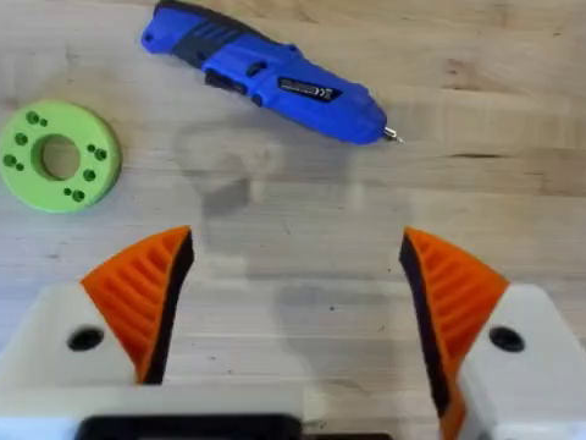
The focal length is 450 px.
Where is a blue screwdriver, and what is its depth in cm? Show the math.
Position in the image: (269, 76)
Opposite edges: (151, 20), (386, 126)
Span in the image = sqrt((386 - 151)**2 + (126 - 20)**2) = 258 px
Real span ~ 20.3 cm
Depth = focal length * real span / span in the image = 450 * 20.3 / 258 = 35.4 cm
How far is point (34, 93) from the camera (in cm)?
37.0
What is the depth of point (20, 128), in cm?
35.4
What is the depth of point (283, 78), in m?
0.349
